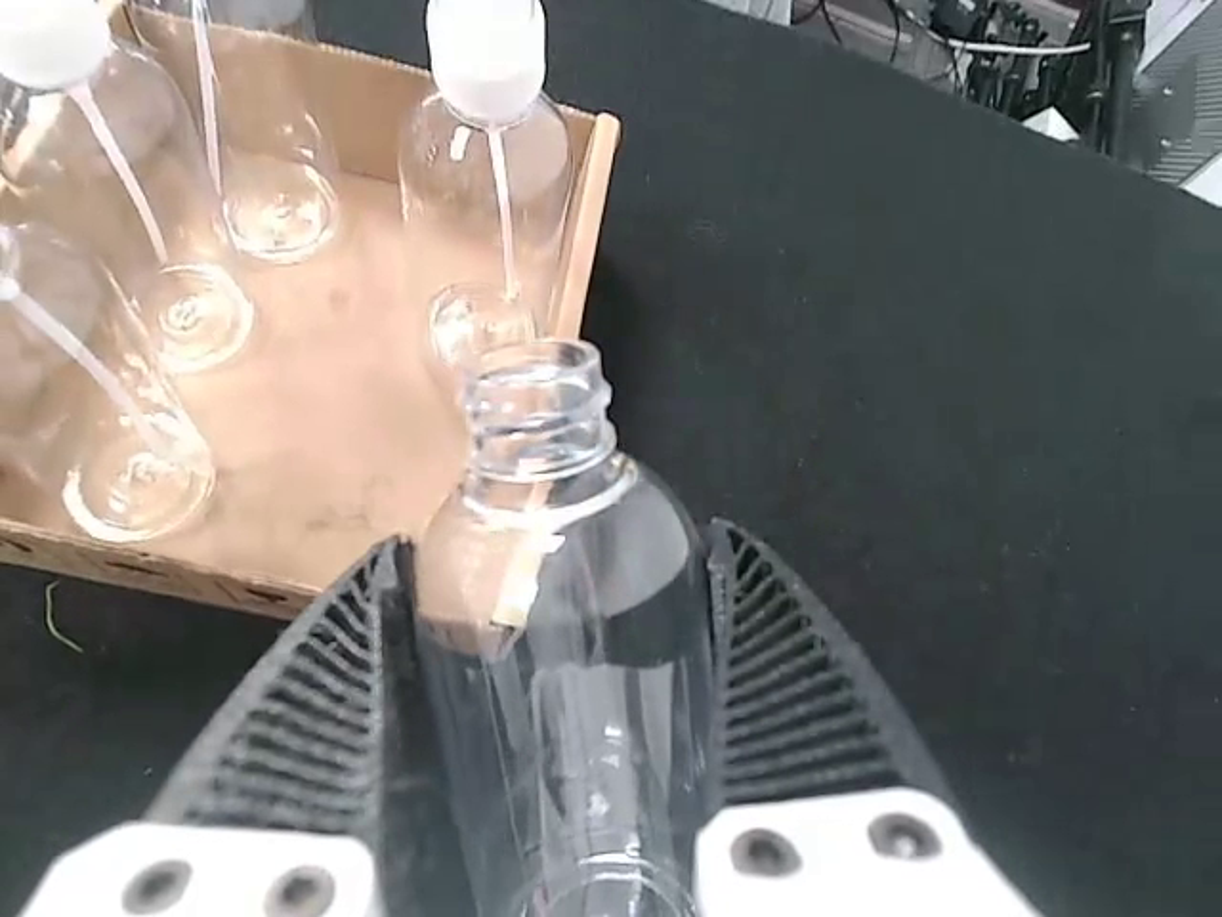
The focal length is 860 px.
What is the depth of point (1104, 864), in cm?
24.6
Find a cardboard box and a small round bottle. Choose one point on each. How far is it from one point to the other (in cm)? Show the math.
Cardboard box: at (333, 430), depth ≈ 26.4 cm
Small round bottle: at (485, 157), depth ≈ 19.2 cm
Difference in the image plane ≈ 8.1 cm
Depth difference = 26.4 − 19.2 = 7.2 cm
Total distance = √(difference in the image plane² + depth difference²) = √(8.1² + 7.2²) = 10.8 cm
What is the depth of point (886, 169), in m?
0.343
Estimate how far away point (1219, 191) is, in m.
1.000
